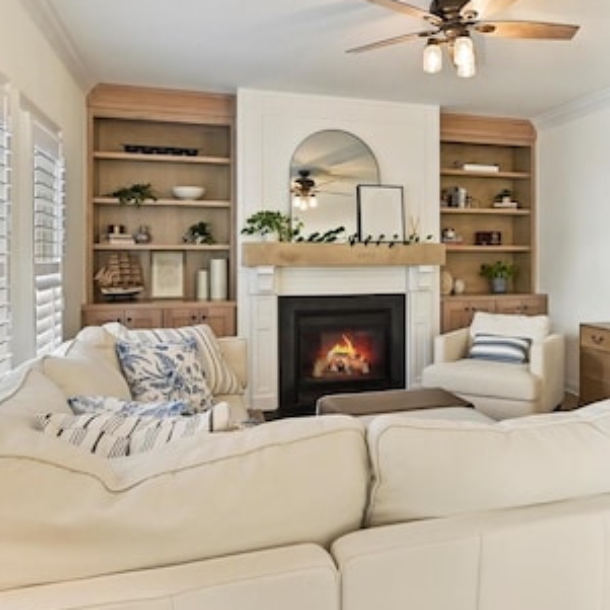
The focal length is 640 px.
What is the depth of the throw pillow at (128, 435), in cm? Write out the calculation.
Opposite edges: (42, 429), (214, 429)
True size ≈ 39.7 cm
Size in the image = 214 - 42 = 172 px
Distance from the camera = focal length · true size / size in the image = 640 · 39.7 / 172 = 147.7 cm
